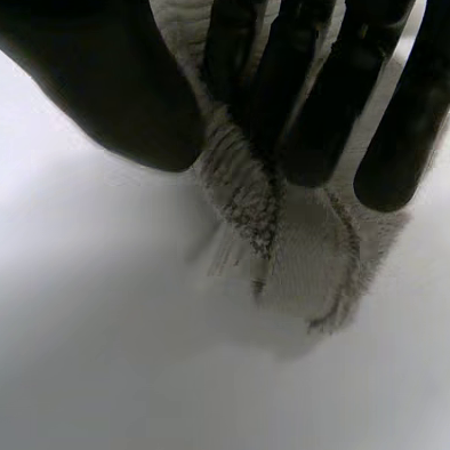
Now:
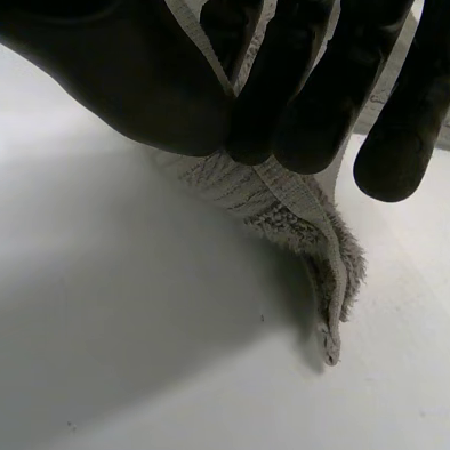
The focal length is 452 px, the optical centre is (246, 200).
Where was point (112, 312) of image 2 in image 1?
[148, 299]
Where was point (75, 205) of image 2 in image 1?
[117, 204]
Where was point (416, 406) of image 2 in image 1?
[432, 380]
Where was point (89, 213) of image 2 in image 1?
[128, 211]
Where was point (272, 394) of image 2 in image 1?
[289, 369]
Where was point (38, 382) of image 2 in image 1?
[89, 357]
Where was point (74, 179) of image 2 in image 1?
[115, 181]
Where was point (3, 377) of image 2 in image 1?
[63, 354]
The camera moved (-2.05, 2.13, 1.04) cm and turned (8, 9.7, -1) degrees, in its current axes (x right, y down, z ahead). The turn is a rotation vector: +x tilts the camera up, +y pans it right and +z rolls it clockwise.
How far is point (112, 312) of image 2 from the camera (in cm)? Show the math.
Match in image 1: (148, 299)
Lens distortion: small
Corrected for the turn = (148, 299) rotated by (-8, -9.7, 1) degrees = (55, 373)
Shift in y = 373 − 312 = 61 px
Pixels from centre = 373 − 200 = 173 px
Depth = (focal length × move down − pixels from centre × move ahead) / shift = (452 × 2.13 − 173 × 1.04) / 61 = (962.76 − 179.92) / 61 = 782.84 / 61 = 12.8 cm
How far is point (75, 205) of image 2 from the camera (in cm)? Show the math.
Match in image 1: (117, 204)
Lens distortion: small
Corrected for the turn = (117, 204) rotated by (-8, -9.7, 1) degrees = (26, 267)
Shift in y = 267 − 205 = 62 px
Pixels from centre = 267 − 200 = 67 px
Depth = (focal length × move down − pixels from centre × move ahead) / shift = (452 × 2.13 − 67 × 1.04) / 62 = (962.76 − 69.68) / 62 = 893.08 / 62 = 14.4 cm
